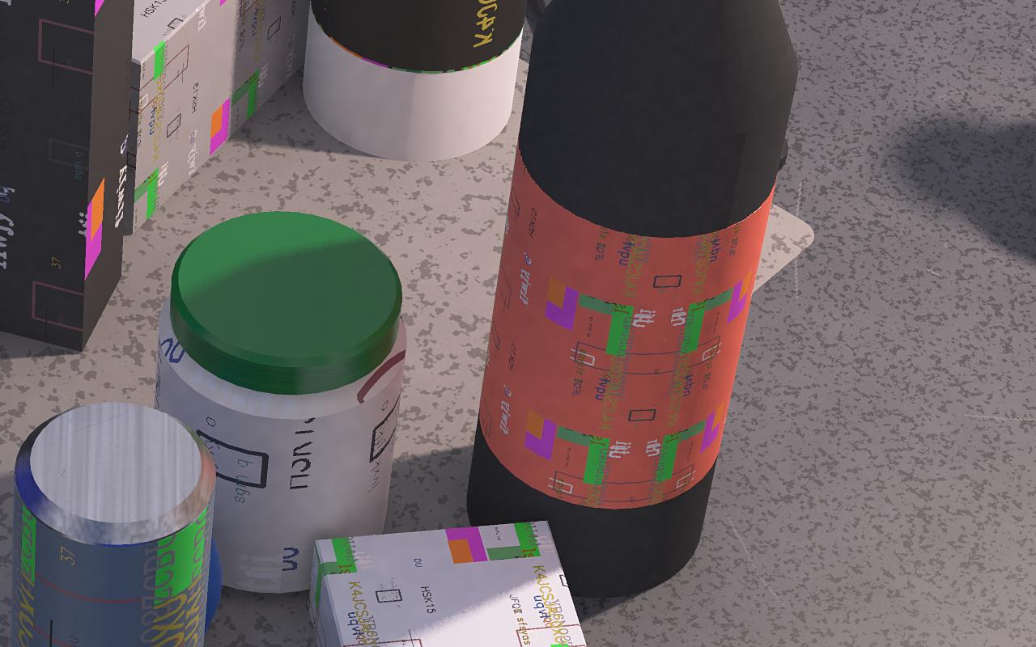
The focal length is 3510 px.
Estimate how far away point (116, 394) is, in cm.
113.6
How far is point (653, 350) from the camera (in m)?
1.022
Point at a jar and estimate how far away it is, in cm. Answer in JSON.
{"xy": [286, 386], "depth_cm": 101.6}
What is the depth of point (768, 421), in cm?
116.1
